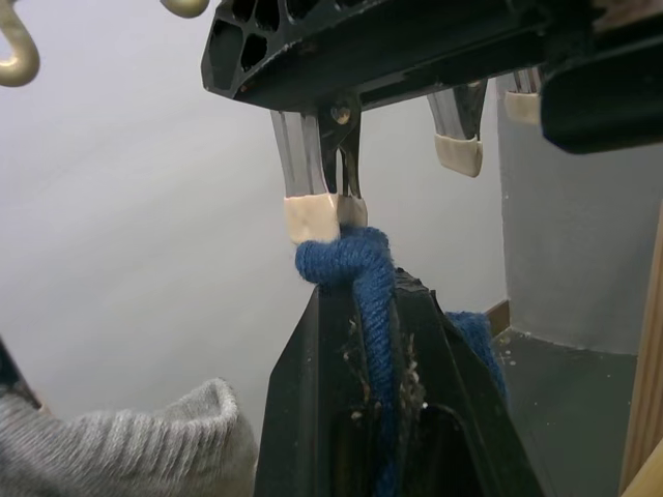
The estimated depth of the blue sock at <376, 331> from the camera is 7.2 centimetres.
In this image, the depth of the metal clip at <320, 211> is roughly 8.8 centimetres.
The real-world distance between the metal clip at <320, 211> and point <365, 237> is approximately 1.1 centimetres.
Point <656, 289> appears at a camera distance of 37.0 centimetres.
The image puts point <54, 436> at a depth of 8.1 centimetres.
